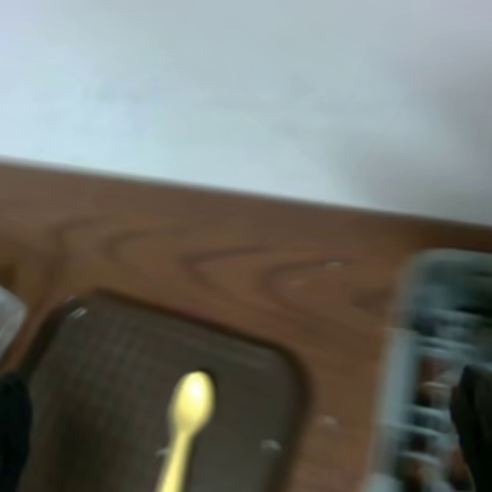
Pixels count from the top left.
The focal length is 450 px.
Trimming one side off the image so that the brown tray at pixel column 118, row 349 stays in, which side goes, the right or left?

right

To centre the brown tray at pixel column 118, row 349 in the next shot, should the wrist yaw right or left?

left

